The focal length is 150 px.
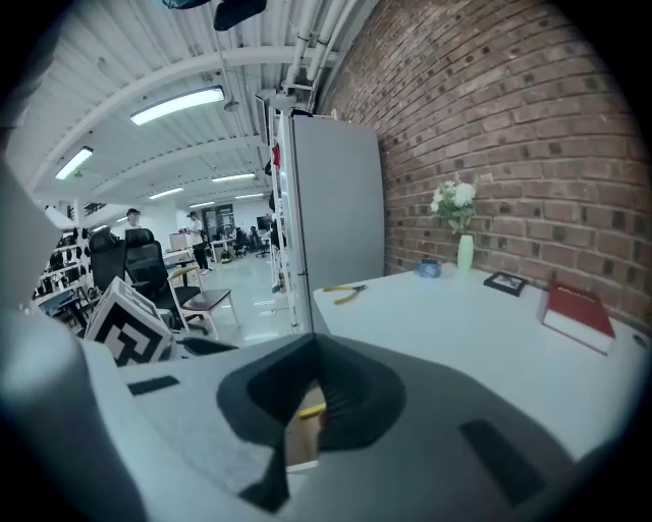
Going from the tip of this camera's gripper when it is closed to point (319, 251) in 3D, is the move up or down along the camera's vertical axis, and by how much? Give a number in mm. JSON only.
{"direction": "up", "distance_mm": 98}

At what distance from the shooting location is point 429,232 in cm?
64.0

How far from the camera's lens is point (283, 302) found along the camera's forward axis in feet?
5.985

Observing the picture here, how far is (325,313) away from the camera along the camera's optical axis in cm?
31.9

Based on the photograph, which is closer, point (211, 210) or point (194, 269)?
point (194, 269)

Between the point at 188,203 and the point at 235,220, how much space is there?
1.537 meters

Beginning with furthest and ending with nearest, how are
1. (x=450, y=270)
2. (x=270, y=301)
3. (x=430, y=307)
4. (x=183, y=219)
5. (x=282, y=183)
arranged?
(x=183, y=219), (x=270, y=301), (x=282, y=183), (x=450, y=270), (x=430, y=307)

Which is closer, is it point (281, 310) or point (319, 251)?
point (319, 251)

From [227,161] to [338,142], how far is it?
150.74 inches

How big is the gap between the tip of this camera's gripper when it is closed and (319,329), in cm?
84.1

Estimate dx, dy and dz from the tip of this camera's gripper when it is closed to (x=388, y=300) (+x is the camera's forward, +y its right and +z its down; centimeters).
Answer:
(23.3, 16.8, 4.2)

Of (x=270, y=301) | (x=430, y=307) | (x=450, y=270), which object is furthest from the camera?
(x=270, y=301)

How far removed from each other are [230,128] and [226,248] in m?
2.803

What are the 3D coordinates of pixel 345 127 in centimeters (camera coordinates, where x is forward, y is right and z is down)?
(68.3, 13.8, -72.2)

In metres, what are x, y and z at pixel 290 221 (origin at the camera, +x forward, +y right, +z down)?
(0.714, -0.141, -0.183)

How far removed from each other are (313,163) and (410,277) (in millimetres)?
659

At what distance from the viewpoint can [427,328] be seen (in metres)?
0.225

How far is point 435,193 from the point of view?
459 mm

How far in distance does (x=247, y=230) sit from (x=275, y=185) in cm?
304.3

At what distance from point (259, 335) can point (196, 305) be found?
0.600 m

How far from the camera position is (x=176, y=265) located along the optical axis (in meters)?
1.263

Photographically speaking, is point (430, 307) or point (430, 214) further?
point (430, 214)

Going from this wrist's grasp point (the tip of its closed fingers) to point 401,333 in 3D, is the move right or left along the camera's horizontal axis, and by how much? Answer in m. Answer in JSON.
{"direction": "right", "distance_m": 0.144}

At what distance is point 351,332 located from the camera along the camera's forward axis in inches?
9.89

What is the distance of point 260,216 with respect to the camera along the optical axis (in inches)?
145.68

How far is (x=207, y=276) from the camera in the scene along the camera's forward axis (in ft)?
9.898

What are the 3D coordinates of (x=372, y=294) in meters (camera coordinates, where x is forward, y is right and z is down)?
(0.377, 0.132, 0.087)
